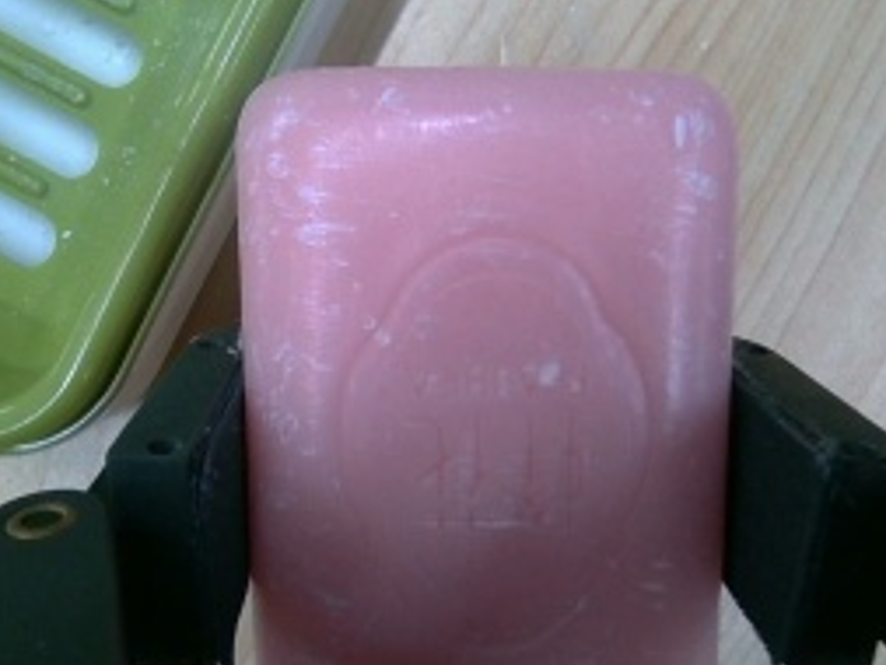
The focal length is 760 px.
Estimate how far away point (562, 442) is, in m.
0.069
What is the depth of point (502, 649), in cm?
7.2
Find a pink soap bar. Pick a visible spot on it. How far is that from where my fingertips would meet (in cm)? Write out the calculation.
Where the fingertips would meet: pixel (463, 384), depth ~ 11.2 cm
Pink soap bar: pixel (485, 208), depth ~ 6.7 cm
Forward = object depth - fingertip depth = 6.7 - 11.2 = -4.5 cm
Right of the fingertips ~ -0.2 cm
Down from the fingertips ~ -1.6 cm
Straight-line distance = sqrt(forward**2 + right**2 + down**2) = sqrt((-4.5)**2 + (-0.2)**2 + (-1.6)**2) = 4.8 cm
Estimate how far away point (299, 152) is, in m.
0.066
